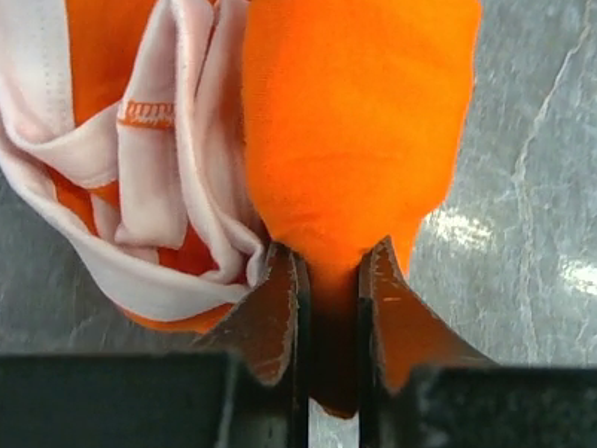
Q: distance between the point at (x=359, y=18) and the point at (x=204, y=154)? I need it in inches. 1.7 in
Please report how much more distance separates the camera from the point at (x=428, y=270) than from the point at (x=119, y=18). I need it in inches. 1.8 in
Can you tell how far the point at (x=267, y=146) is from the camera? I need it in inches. 4.7 in
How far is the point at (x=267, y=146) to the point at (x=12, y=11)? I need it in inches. 2.5 in
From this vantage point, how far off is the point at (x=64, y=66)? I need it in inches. 5.1 in
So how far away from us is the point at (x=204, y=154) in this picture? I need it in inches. 5.1 in
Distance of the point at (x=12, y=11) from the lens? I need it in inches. 5.0 in
